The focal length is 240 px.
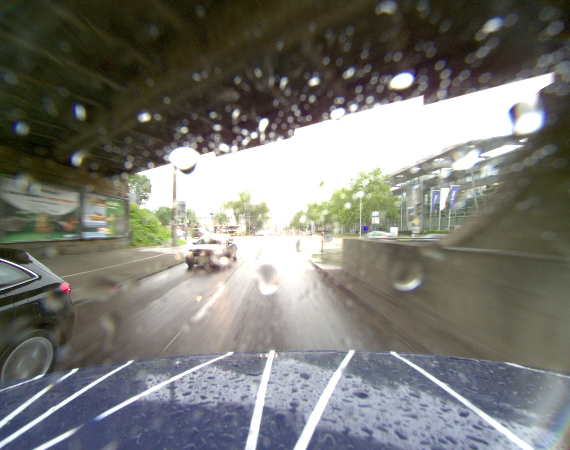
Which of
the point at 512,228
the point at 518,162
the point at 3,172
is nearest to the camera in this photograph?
the point at 512,228

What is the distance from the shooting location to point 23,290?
7.19ft

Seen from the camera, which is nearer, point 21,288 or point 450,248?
point 21,288

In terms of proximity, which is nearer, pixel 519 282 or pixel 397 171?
pixel 519 282

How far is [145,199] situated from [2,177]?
146ft

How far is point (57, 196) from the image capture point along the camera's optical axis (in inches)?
429

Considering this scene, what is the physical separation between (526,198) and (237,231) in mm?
67847

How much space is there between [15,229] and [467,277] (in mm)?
14457

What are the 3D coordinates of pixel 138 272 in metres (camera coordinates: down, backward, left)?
(1.83, -8.77, 5.70)

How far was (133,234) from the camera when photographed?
18487 millimetres

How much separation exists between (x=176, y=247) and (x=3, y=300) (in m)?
19.7

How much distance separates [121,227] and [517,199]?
63.1 ft

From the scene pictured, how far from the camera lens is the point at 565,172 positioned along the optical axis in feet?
15.5

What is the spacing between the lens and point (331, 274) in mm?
8087

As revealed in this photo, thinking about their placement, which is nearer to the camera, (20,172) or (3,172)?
(3,172)

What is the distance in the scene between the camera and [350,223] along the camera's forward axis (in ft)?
198

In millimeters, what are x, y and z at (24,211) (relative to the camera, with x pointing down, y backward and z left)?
(-569, -9352, 10988)

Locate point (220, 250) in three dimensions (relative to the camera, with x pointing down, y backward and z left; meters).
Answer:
(1.11, -9.72, 2.74)

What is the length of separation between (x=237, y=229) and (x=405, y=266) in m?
67.8

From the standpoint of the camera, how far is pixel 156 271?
9.07 metres

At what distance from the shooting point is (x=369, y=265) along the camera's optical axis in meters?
5.41

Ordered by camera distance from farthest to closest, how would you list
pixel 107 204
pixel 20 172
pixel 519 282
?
pixel 107 204
pixel 20 172
pixel 519 282

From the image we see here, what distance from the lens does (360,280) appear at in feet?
19.5
